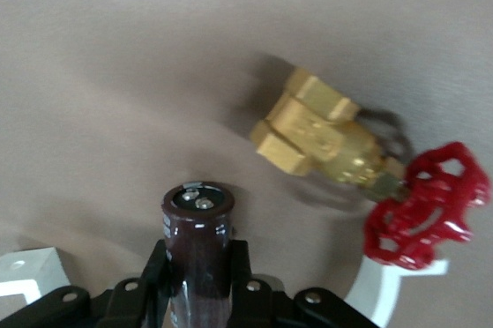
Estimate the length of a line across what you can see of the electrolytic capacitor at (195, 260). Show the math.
Real size ≈ 2.5 cm
Endpoints: (168, 260), (229, 260)
Size in the image = 229 − 168 = 61 px
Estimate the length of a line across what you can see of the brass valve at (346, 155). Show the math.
Real size ≈ 5.4 cm
Endpoints: (274, 106), (399, 191)
Size in the image = √((399 − 274)² + (191 − 106)²) = 151 px
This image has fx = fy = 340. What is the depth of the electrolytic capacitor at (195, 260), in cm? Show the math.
Distance = focal length × real size / size in the image = 340 × 2.5 / 61 = 13.9 cm
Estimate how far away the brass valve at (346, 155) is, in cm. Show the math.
Distance = focal length × real size / size in the image = 340 × 5.4 / 151 = 12.2 cm
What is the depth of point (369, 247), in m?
0.126
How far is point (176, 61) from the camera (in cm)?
13.7
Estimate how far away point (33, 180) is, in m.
0.157
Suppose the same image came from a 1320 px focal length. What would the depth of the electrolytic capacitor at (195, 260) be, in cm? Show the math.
Distance = focal length × real size / size in the image = 1320 × 2.5 / 61 = 54.1 cm
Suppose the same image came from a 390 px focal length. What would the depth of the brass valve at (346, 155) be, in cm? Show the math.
Distance = focal length × real size / size in the image = 390 × 5.4 / 151 = 13.9 cm
